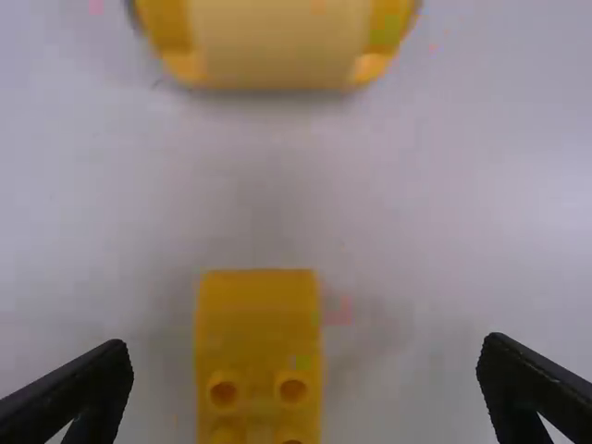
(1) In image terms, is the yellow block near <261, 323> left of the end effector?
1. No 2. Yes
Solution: 2
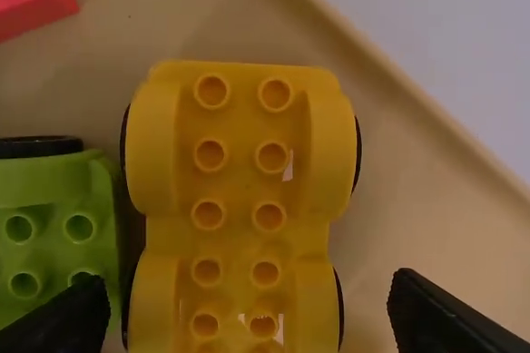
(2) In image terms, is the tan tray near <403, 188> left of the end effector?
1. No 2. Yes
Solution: 1
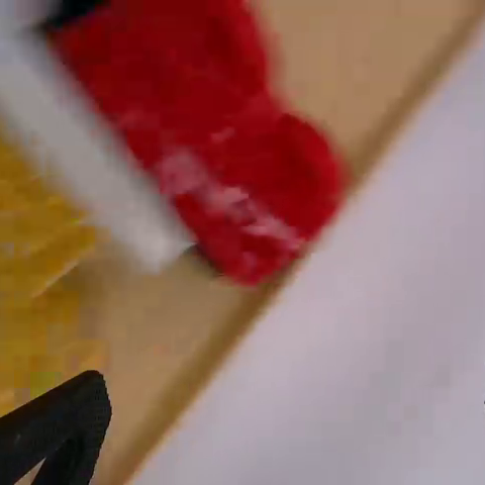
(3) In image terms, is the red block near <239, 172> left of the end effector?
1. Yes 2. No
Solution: 1
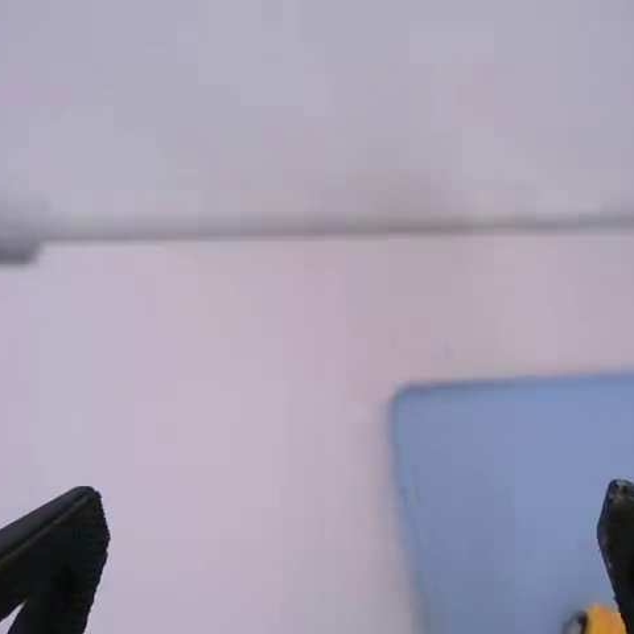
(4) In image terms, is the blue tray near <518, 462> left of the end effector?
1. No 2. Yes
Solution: 1
